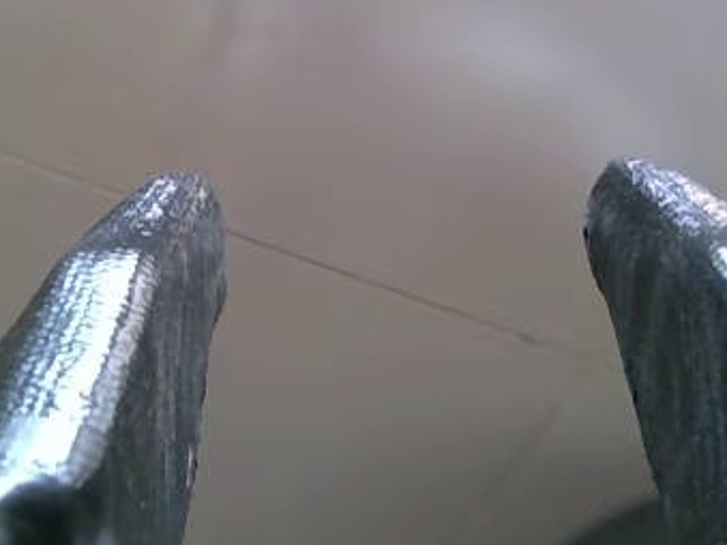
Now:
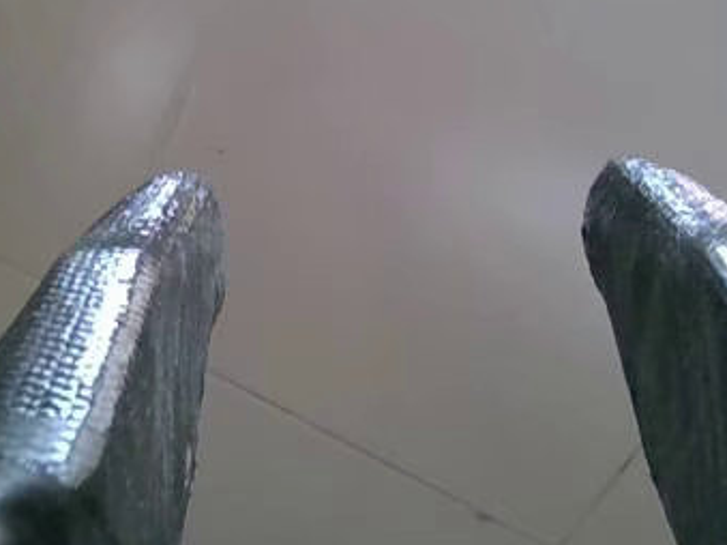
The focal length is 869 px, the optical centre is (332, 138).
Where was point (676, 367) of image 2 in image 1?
on the gripper
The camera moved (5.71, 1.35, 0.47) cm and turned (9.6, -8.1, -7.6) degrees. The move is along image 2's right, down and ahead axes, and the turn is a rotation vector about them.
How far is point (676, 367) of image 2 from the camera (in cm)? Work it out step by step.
Same point in image 1: it moves with the camera, so can't triangulate
Depth by eye ≈ 7.7 cm
